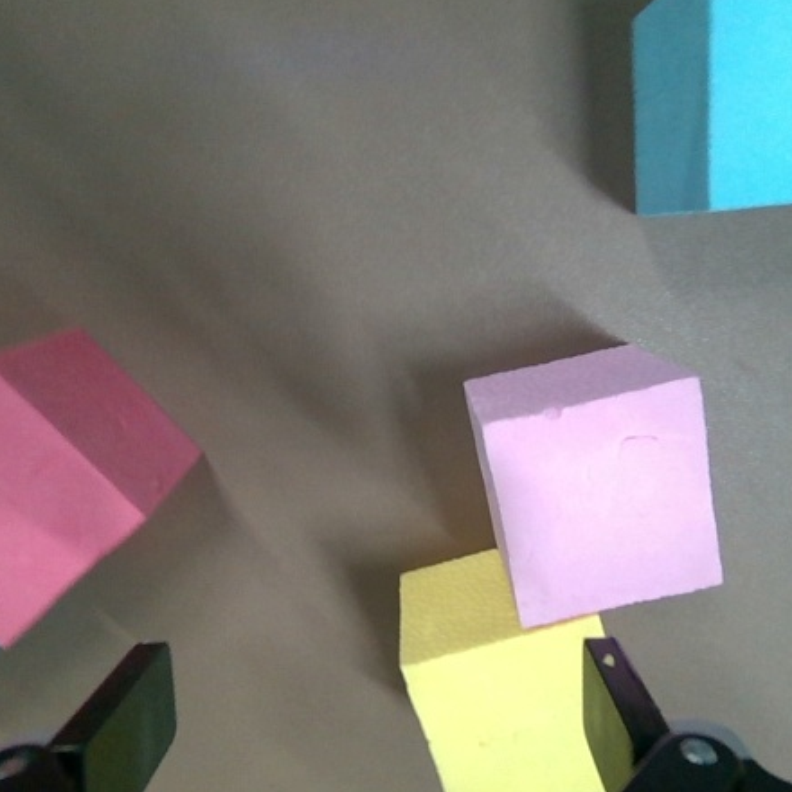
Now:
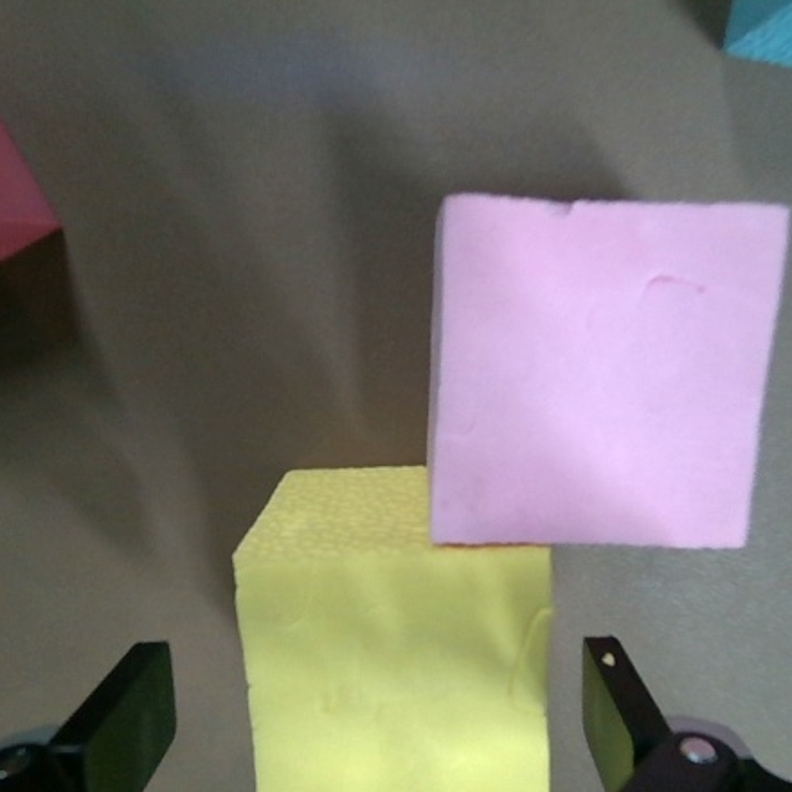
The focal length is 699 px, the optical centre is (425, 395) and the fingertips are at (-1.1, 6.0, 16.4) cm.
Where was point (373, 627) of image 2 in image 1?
[500, 688]
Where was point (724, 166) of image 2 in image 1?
[658, 290]
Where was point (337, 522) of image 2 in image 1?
[455, 620]
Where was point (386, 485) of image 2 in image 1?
[475, 574]
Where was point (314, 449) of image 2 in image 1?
[414, 548]
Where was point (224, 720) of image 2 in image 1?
[411, 763]
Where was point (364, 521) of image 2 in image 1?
[472, 614]
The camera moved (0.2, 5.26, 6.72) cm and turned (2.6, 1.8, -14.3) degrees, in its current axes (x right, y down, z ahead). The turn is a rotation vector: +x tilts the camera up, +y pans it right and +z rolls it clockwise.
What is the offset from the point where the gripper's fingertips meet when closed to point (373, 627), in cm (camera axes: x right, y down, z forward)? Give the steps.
In image 1: (500, 688)
Lens distortion: small
Without the rotation = (500, 688) rotated by (-2.6, -1.8, 14.3) degrees = (399, 732)
Parallax in y = 732 - 627 = 105 px
Pixels from centre = 732 - 395 = 337 px
Depth = (focal length · move down - pixels from centre · move ahead) / parallax = (699 · 5.26 - 337 · 6.72) / 105 = (3676.74 - 2264.64) / 105 = 1412.1 / 105 = 13.4 cm
Right of the camera = (x - centre x) · depth / focal length = (373 - 425) · 13.4 / 699 = -1.0 cm
Down from the camera = (y - centre y) · depth / focal length = (627 - 395) · 13.4 / 699 = 4.4 cm
From the fingertips = (right, down, depth) - fingertips = (-1.0, 4.4, 13.4) - (-1.1, 6.0, 16.4) = (0.1, -1.6, -3.0) cm
Between the fingers? maybe
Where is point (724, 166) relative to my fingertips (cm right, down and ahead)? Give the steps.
In image 1: (658, 290)
Lens distortion: small
Without the rotation = (658, 290) rotated by (-2.6, -1.8, 14.3) degrees = (648, 380)
Parallax in y = 380 - 166 = 214 px
Pixels from centre = 380 - 395 = -15 px
Depth = (focal length · move down - pixels from centre · move ahead) / parallax = (699 · 5.26 - (-15) · 6.72) / 214 = (3676.74 - (-100.8)) / 214 = 3777.54 / 214 = 17.7 cm
Right of the camera = (x - centre x) · depth / focal length = (724 - 425) · 17.7 / 699 = 7.6 cm
Down from the camera = (y - centre y) · depth / focal length = (166 - 395) · 17.7 / 699 = -5.8 cm
From the fingertips = (right, down, depth) - fingertips = (7.6, -5.8, 17.7) - (-1.1, 6.0, 16.4) = (8.7, -11.8, 1.3) cm
Between the fingers? no
